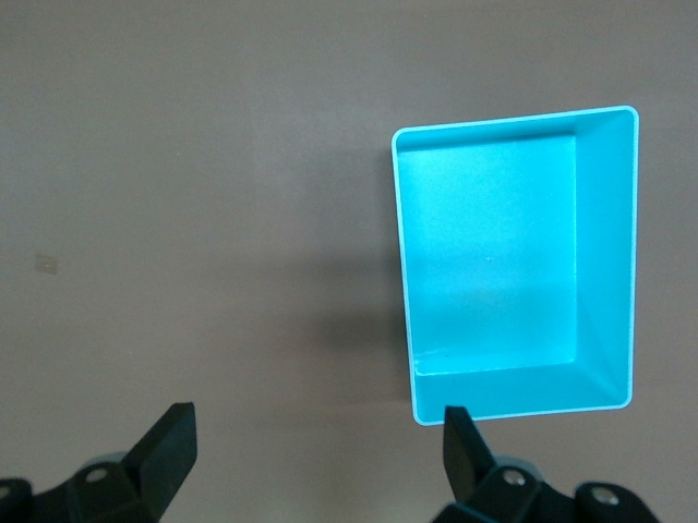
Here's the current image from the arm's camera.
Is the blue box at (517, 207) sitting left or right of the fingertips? right
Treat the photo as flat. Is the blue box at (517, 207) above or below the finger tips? above
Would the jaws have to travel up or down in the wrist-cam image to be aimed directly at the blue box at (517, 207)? up
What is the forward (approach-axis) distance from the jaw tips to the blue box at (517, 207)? 36.7 cm
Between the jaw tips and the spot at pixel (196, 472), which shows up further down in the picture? the spot at pixel (196, 472)
